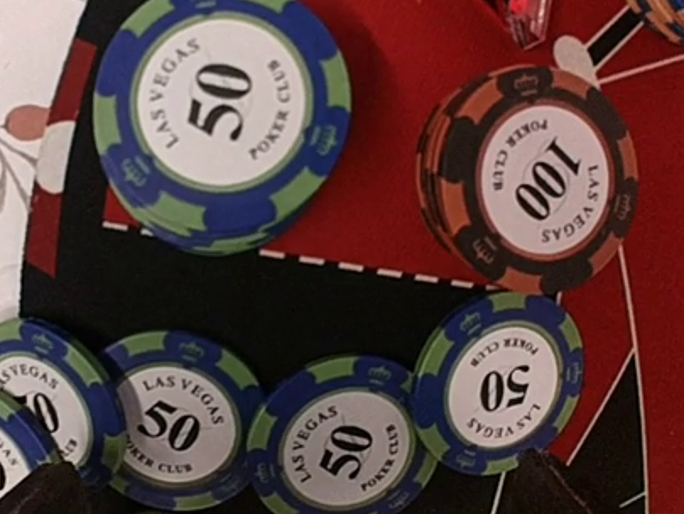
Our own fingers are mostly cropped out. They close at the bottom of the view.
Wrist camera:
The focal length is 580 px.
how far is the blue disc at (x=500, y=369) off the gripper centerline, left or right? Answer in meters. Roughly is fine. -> 0.04 m to the right.
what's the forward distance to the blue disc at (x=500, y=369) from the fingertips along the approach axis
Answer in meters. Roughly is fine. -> 0.02 m.
